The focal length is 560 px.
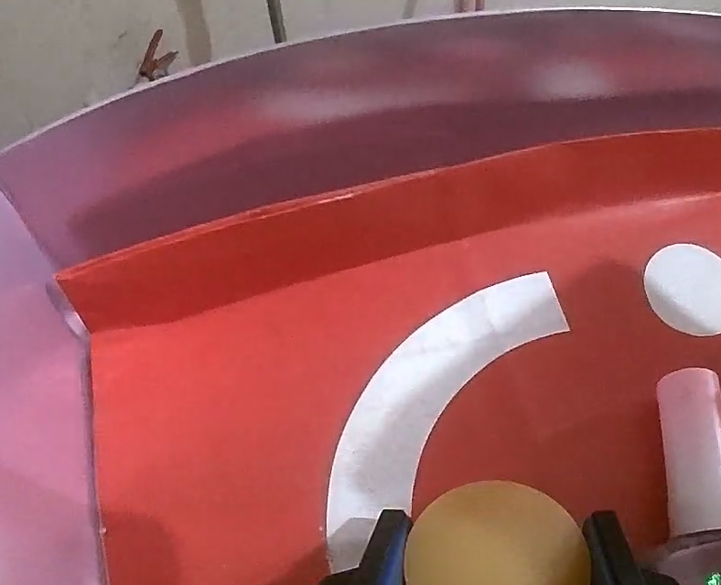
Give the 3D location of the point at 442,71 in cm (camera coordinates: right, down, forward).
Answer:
(1.8, -5.5, 13.2)

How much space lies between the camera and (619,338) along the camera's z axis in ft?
0.466

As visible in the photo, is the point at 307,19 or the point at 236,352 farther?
the point at 307,19

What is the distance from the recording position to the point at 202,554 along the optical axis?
12.4 centimetres

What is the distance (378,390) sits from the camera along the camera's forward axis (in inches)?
5.59

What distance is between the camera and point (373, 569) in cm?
8.9

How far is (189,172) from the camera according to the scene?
0.141 metres

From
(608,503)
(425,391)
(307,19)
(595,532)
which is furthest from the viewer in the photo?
(307,19)

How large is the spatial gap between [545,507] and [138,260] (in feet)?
0.387

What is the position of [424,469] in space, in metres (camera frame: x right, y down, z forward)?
(0.015, 0.042, 0.130)

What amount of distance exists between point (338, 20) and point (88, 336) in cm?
104.2

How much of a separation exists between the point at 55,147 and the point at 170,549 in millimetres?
102

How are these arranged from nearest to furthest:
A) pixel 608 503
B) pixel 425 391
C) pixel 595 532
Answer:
pixel 595 532 → pixel 608 503 → pixel 425 391

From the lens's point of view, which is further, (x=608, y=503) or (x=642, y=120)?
(x=642, y=120)

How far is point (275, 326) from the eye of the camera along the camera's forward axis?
0.155m

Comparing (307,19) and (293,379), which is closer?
(293,379)

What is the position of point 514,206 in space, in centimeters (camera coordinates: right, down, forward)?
(4.3, -2.6, 15.7)

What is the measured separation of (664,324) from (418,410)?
74 mm

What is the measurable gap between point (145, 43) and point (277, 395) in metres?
1.078

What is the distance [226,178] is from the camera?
0.145 meters

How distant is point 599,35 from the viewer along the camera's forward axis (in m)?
0.128

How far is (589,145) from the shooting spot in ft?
0.480

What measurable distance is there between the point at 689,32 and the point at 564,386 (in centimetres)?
10.7
